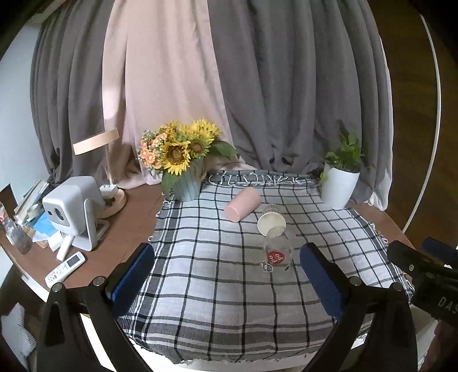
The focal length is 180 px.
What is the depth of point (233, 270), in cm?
37.1
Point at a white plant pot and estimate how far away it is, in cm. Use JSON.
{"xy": [339, 186], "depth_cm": 51.5}
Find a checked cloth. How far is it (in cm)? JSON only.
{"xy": [200, 272], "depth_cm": 36.6}
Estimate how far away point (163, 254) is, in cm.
40.3
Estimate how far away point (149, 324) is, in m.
0.24
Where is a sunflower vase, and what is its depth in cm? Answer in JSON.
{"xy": [186, 160], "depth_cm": 45.4}
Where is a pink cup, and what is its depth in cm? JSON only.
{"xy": [242, 208], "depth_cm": 50.7}
